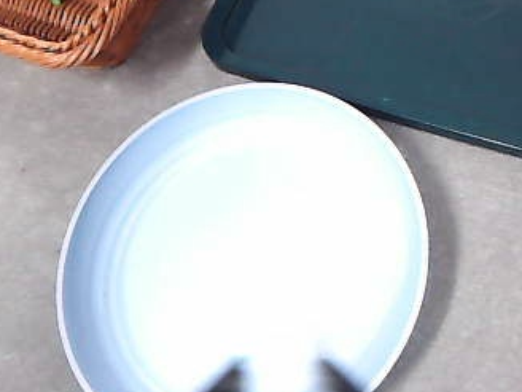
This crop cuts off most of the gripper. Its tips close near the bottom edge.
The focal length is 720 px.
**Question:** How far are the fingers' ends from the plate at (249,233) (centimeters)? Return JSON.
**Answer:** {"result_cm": 26.3}

